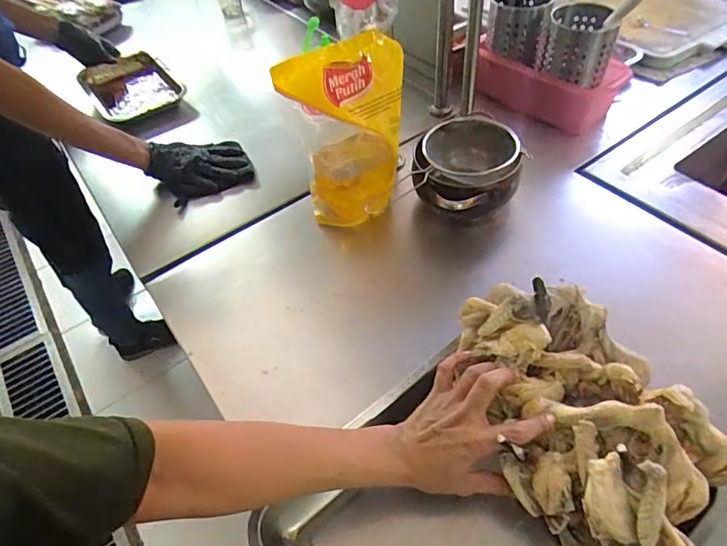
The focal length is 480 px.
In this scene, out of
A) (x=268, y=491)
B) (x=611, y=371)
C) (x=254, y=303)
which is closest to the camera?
(x=268, y=491)

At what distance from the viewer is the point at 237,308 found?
731mm

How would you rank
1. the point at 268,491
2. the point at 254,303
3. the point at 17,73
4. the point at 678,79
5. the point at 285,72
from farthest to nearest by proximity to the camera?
the point at 678,79
the point at 17,73
the point at 254,303
the point at 285,72
the point at 268,491

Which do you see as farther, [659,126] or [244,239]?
[659,126]

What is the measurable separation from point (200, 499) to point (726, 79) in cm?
132.6

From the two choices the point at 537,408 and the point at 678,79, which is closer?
the point at 537,408

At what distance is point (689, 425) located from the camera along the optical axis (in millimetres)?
444

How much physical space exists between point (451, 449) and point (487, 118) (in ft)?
1.914

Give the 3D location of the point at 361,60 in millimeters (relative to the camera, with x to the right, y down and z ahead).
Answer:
(-4, -300, 677)

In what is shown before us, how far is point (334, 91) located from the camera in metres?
0.677

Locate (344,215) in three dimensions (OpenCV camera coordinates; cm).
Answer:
(-3.2, -9.8, 81.4)

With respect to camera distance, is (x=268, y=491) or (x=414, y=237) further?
(x=414, y=237)

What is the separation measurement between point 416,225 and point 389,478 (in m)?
0.439

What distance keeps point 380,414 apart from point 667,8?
131.3cm

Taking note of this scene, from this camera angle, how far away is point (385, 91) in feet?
2.289

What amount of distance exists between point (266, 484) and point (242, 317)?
332 mm

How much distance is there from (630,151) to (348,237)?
572 millimetres

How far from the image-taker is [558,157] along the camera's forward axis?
101.4 cm

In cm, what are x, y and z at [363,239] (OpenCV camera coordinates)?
(0.1, -5.7, 80.4)

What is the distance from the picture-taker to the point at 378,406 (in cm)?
53.1

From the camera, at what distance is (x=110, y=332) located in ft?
5.530

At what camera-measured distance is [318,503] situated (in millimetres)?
521

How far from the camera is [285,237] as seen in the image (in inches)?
31.83
